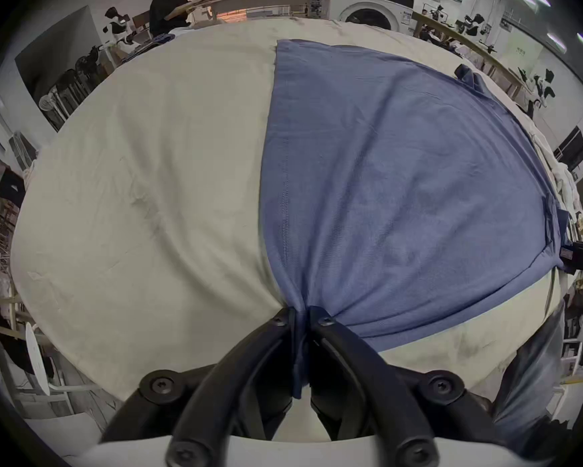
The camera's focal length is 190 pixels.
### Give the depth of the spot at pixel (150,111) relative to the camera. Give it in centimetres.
18.7 cm

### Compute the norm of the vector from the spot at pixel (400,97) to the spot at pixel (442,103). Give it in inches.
4.0 in

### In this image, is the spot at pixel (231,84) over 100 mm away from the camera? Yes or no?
Yes

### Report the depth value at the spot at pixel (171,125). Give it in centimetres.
17.9 cm

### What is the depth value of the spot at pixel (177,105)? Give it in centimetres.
18.8 cm

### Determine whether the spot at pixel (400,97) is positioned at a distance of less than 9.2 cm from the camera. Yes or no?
No

